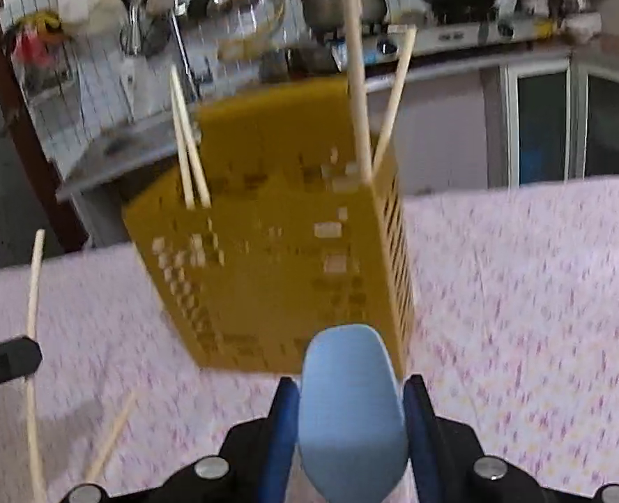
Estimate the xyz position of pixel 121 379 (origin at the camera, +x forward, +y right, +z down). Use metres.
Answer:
(0.307, -0.151, 0.099)

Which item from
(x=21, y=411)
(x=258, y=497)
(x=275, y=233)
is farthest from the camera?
(x=21, y=411)

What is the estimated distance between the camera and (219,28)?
4.201ft

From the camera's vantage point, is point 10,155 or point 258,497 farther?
point 10,155

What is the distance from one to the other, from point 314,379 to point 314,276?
107mm

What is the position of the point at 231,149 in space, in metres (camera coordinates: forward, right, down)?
(0.280, -0.053, -0.068)

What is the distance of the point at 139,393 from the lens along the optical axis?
11.44 inches

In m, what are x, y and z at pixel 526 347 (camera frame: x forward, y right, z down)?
(0.240, 0.135, 0.059)

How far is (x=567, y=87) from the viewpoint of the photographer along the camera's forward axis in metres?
1.16

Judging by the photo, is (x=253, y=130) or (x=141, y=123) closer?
(x=253, y=130)

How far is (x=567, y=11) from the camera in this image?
4.500 ft

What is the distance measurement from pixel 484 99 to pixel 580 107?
14.32 inches

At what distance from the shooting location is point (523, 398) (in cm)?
21.1

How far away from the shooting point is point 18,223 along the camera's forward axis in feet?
4.56

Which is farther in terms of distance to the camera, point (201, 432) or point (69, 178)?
point (69, 178)

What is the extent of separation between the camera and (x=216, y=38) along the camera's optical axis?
1.29 metres

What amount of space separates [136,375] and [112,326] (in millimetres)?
83

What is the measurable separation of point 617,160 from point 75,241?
1958mm

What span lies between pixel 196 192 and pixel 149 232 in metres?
0.06

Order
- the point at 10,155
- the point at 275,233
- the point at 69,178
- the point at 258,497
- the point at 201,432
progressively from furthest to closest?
the point at 10,155
the point at 69,178
the point at 201,432
the point at 275,233
the point at 258,497

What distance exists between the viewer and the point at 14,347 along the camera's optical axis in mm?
165

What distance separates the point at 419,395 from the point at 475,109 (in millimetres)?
1256

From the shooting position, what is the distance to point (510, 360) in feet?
0.77
